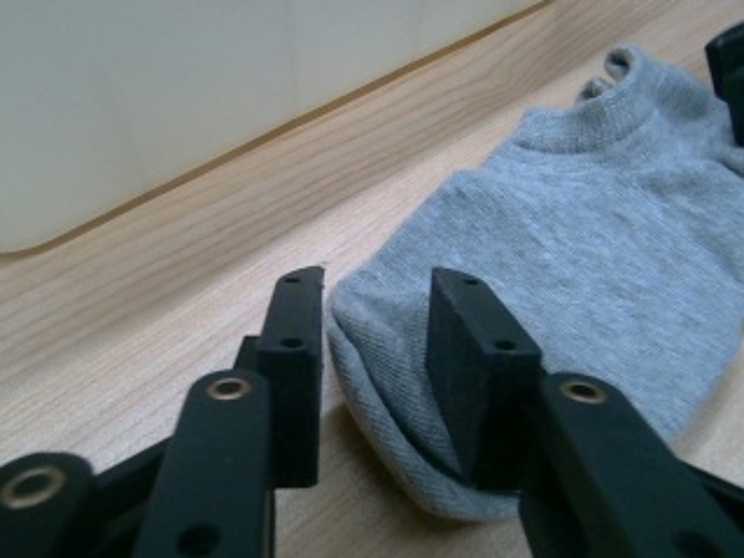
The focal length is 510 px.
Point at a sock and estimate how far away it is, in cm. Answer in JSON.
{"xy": [593, 234], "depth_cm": 12.3}
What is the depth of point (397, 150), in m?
0.174
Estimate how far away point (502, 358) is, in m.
0.070
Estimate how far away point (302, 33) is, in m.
0.154
